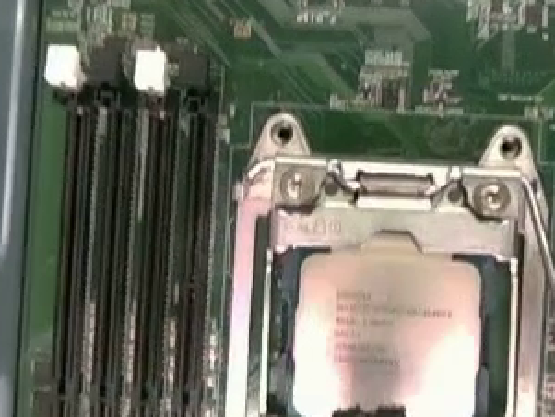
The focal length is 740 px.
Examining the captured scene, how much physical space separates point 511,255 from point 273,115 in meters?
0.066

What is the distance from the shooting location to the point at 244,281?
0.596 ft

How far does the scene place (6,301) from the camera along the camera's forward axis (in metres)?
0.184

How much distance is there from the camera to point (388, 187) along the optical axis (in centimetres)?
17.3

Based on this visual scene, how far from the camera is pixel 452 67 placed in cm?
17.5

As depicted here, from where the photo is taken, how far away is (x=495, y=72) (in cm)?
17.5

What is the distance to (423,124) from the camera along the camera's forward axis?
177 mm

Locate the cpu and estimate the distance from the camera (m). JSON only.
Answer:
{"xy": [377, 333], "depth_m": 0.174}

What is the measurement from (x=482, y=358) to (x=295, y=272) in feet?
0.159

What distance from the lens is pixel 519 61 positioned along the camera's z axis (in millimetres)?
174

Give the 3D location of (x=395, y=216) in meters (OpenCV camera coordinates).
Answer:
(0.028, 0.002, 0.173)

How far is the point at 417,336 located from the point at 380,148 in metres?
0.045

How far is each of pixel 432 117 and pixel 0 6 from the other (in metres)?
0.105

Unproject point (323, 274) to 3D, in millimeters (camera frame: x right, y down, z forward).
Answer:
(11, 15, 174)

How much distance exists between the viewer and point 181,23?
181 millimetres
